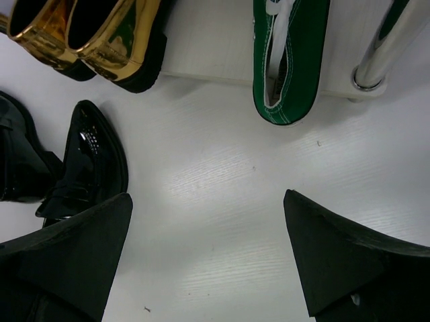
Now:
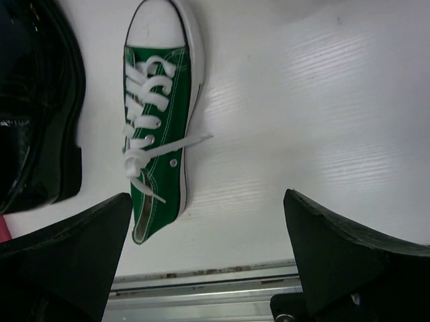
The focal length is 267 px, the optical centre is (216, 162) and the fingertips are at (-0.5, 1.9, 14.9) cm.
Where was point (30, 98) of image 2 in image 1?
[88, 200]
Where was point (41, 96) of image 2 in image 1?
[96, 197]
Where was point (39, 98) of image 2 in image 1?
[94, 199]
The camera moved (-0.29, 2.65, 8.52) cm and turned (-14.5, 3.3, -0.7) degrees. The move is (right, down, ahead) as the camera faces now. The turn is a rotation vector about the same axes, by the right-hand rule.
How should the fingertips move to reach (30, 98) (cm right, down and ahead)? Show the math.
Match in image 1: (88, 200)
Lens distortion: small
With the camera's turn undone = (88, 200) rotated by (14.5, -3.3, 0.7) degrees = (69, 130)
Disparity in x = 69 - 30 = 39 px
Pixels from centre = 69 - 216 = -147 px
Depth = (focal length * move right - pixels from centre * move ahead) / disparity = (267 * (-0.29) - (-147) * 8.52) / 39 = (-77.43 - (-1252.44)) / 39 = 1175.01 / 39 = 30.1 cm
Right of the camera ~ -21.3 cm
Down from the camera ~ -7.3 cm
From the fingertips = (right, down, depth) - fingertips = (-21.3, -7.3, 30.1) - (-0.5, 1.9, 14.9) = (-20.8, -9.2, 15.2) cm
Would the fingertips close on that exact spot? no
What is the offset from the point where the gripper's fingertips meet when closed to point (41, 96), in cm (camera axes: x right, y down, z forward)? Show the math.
Match in image 1: (96, 197)
Lens distortion: small
With the camera's turn undone = (96, 197) rotated by (14.5, -3.3, 0.7) degrees = (77, 127)
Disparity in x = 77 - 41 = 36 px
Pixels from centre = 77 - 216 = -139 px
Depth = (focal length * move right - pixels from centre * move ahead) / disparity = (267 * (-0.29) - (-139) * 8.52) / 36 = (-77.43 - (-1184.28)) / 36 = 1106.85 / 36 = 30.7 cm
Right of the camera ~ -20.4 cm
Down from the camera ~ -7.8 cm
From the fingertips = (right, down, depth) - fingertips = (-20.4, -7.8, 30.7) - (-0.5, 1.9, 14.9) = (-19.9, -9.7, 15.8) cm
Would the fingertips close on that exact spot? no
